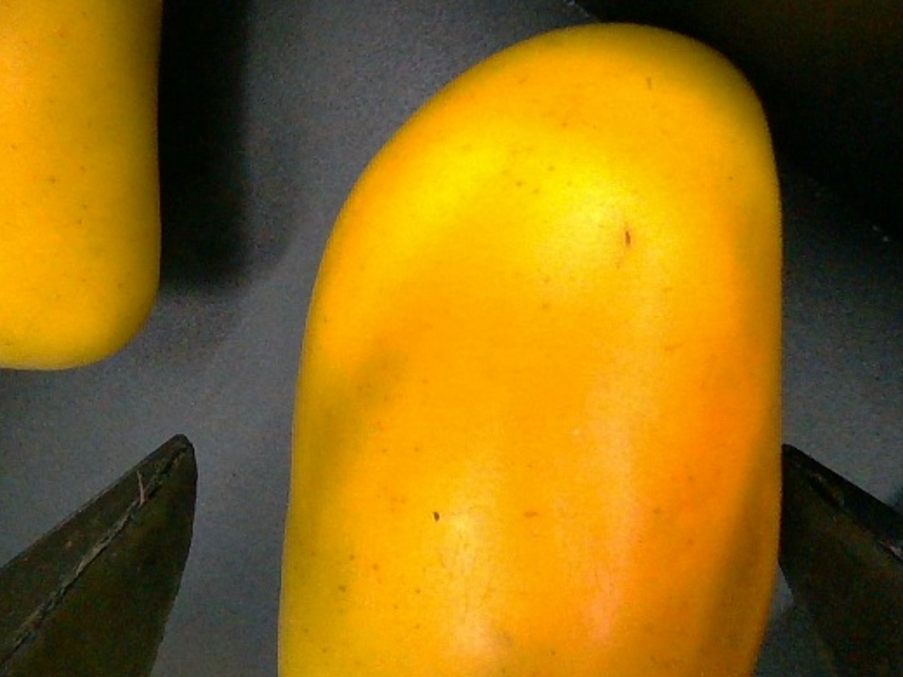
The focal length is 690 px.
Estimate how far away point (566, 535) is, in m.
0.065
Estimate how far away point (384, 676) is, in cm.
6.9
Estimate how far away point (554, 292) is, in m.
0.066
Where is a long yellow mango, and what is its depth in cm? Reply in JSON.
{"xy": [535, 478], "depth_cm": 6.6}
